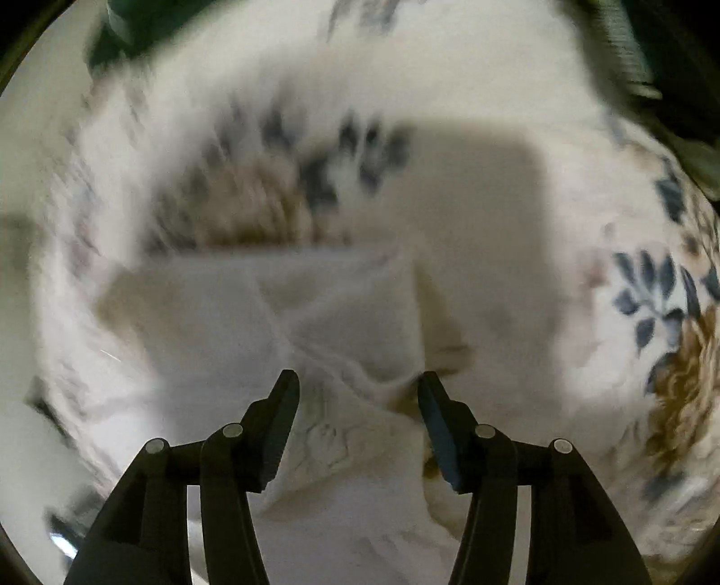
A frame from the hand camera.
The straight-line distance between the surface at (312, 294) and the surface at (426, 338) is 5.1cm.
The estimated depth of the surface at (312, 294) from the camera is 11.5cm.
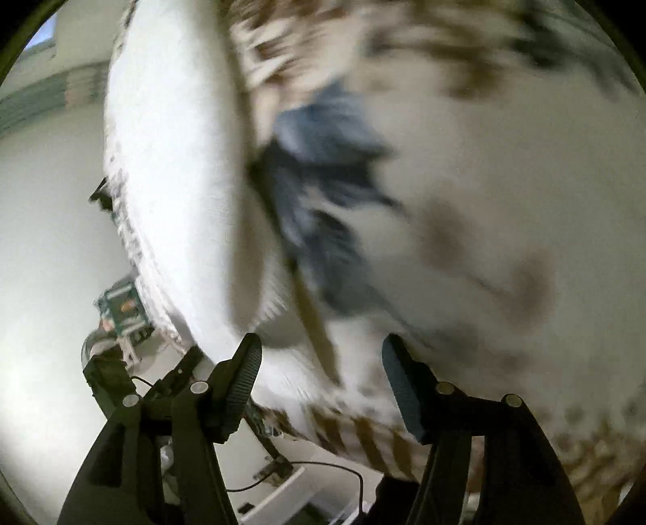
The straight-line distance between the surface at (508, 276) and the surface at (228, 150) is 15.0cm.
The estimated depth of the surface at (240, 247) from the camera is 14.1cm.
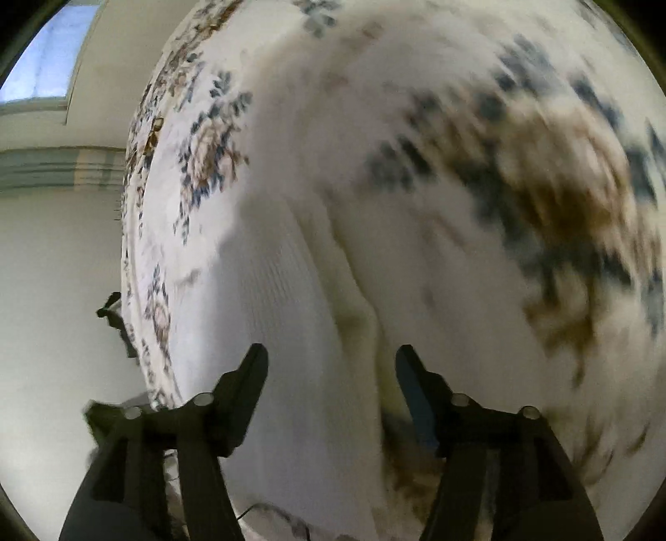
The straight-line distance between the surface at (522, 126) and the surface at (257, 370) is 17.8cm.
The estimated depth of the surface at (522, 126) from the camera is 8.4cm.
